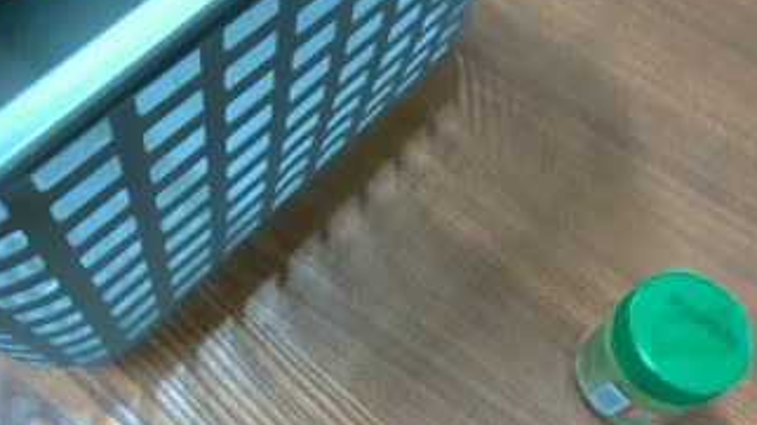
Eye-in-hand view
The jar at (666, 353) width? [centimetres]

around 6.2 cm

